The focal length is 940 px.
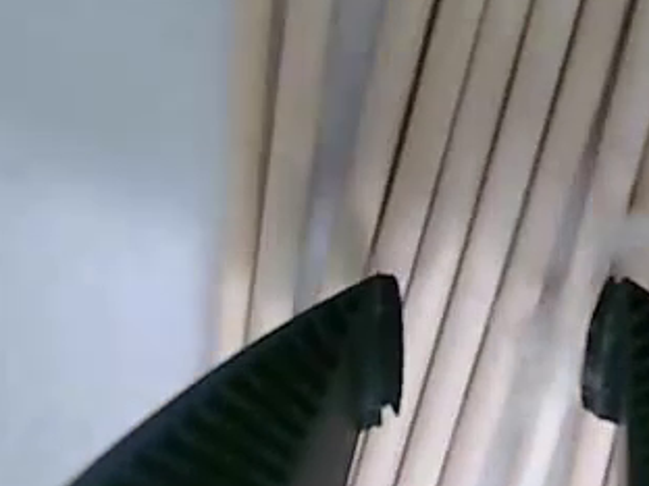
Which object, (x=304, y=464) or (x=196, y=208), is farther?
(x=196, y=208)

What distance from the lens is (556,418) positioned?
152 millimetres

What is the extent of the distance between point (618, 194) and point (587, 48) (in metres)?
0.023

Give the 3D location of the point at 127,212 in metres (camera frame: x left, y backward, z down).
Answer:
(0.028, -0.139, -0.005)

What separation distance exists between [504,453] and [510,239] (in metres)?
0.039

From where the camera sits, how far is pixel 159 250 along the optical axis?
14.2cm

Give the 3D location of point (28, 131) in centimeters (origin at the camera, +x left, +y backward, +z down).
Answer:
(4.0, -13.4, -1.6)

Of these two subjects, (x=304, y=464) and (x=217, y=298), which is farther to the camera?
(x=217, y=298)

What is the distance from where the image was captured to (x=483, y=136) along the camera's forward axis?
13.2 cm

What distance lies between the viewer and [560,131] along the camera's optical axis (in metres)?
0.131

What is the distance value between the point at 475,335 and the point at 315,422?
1.88 inches

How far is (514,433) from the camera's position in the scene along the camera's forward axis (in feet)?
0.505

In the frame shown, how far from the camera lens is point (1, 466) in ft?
0.524

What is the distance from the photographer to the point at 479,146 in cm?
13.3

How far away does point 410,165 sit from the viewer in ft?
0.439

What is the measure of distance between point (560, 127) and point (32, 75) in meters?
0.073

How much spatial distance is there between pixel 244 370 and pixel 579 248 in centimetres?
5.6

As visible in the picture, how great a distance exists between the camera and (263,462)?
3.89 inches

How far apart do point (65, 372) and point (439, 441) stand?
0.059 metres

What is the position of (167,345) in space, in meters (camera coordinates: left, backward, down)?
(0.023, -0.149, 0.015)
